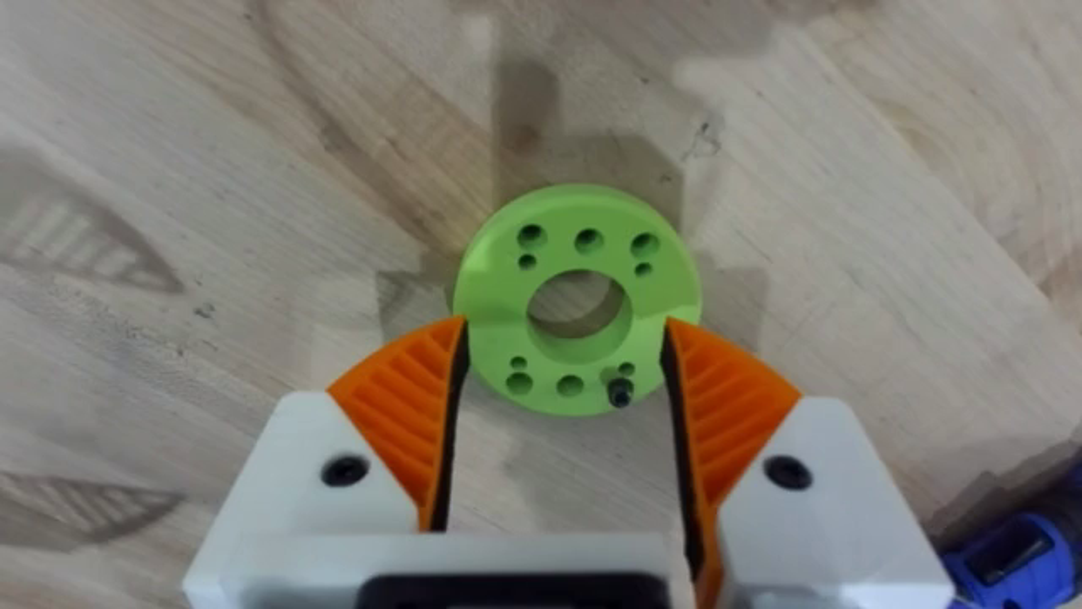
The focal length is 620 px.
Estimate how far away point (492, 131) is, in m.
0.204
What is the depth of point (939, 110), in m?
0.222
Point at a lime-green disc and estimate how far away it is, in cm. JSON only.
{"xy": [577, 227], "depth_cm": 20.4}
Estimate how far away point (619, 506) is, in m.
0.296
